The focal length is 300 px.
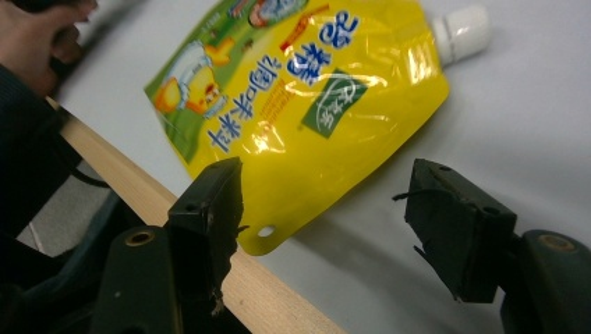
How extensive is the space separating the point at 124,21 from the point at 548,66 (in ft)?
1.36

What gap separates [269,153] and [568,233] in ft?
0.40

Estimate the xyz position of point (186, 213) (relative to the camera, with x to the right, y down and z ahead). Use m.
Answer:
(-0.025, 0.011, 0.070)

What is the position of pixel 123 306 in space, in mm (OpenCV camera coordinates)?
(-29, 24, 51)

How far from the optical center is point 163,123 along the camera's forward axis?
0.21 meters

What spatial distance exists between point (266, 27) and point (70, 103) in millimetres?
275

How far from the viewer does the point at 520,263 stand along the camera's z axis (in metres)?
0.06

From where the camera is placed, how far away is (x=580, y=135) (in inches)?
4.44

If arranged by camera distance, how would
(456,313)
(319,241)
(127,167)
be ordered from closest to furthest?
1. (456,313)
2. (319,241)
3. (127,167)

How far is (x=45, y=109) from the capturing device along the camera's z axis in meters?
0.33

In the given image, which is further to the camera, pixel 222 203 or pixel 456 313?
pixel 456 313

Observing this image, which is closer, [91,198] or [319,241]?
[319,241]

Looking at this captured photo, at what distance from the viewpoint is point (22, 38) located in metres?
0.31

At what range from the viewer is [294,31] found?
6.53 inches

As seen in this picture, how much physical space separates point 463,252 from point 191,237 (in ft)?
0.21

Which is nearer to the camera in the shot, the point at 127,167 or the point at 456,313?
the point at 456,313

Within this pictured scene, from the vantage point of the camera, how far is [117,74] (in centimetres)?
30.9

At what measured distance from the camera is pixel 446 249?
0.255 feet

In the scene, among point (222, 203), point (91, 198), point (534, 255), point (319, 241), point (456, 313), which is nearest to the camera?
point (534, 255)

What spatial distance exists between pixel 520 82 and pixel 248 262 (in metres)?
0.15

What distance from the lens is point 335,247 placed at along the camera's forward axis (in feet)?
0.45

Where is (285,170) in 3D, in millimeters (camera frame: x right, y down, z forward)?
(-5, 2, 149)

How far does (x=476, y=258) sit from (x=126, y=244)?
0.08 meters
